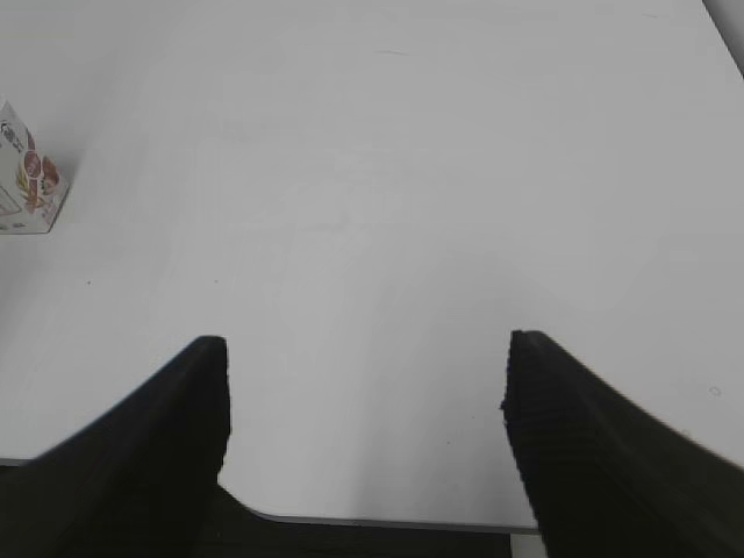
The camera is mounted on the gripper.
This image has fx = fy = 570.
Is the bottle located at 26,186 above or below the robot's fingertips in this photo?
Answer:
Above.
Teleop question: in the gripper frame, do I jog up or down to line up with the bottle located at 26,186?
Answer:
Down.
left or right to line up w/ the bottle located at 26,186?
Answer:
Left.
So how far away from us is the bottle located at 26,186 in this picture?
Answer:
Around 0.39m.
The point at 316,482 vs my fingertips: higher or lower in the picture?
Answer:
Lower.
